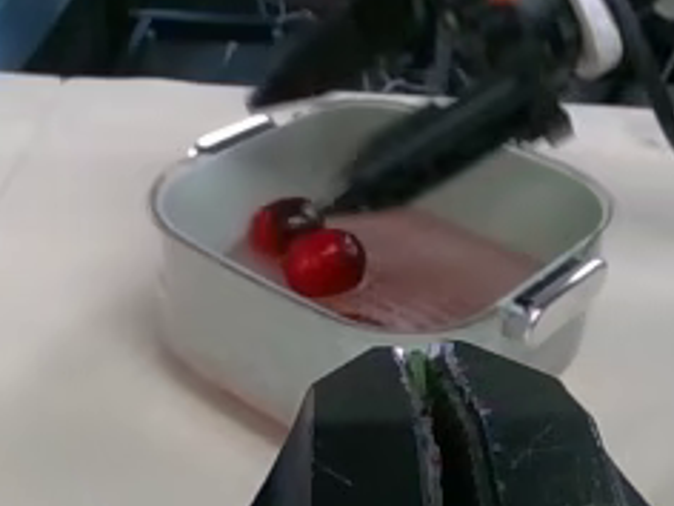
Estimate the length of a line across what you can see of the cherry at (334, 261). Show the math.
Real size ≈ 3.1 cm
Edges: (284, 261), (366, 261)
Size in the image = 366 - 284 = 82 px
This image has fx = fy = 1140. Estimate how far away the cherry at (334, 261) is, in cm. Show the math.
Depth = focal length · real size / size in the image = 1140 · 3.1 / 82 = 43.1 cm
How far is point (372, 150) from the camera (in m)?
0.397
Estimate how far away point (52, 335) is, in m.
0.467
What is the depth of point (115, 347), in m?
0.461
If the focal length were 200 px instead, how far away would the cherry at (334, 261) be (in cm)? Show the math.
Depth = focal length · real size / size in the image = 200 · 3.1 / 82 = 7.6 cm
